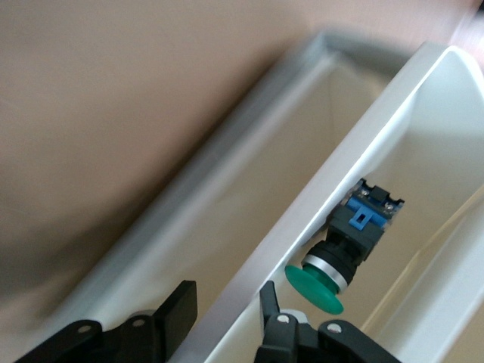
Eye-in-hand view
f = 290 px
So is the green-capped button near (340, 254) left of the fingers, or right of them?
right
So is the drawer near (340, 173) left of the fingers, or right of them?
right
